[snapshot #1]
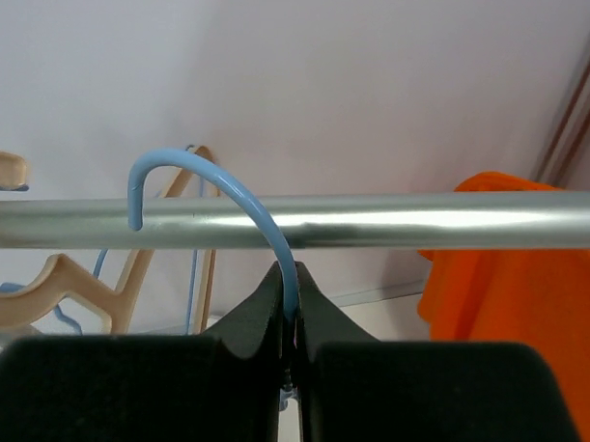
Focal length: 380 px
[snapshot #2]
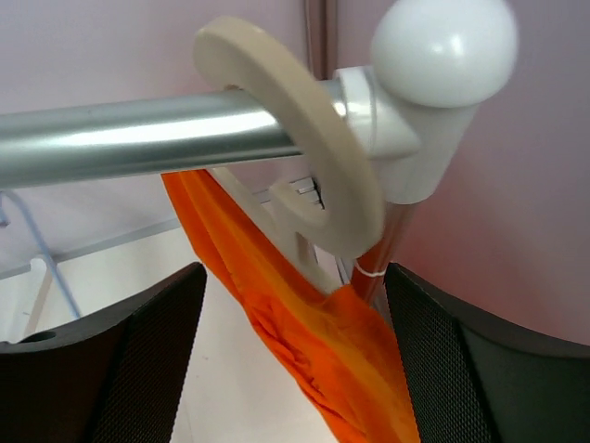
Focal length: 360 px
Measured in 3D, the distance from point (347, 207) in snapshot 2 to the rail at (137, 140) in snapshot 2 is 5.7 cm.
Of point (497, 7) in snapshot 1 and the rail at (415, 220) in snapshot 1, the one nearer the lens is the rail at (415, 220) in snapshot 1.
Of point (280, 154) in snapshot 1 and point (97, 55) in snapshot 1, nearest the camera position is point (97, 55) in snapshot 1.
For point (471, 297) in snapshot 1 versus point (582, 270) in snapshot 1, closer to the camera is point (582, 270) in snapshot 1.
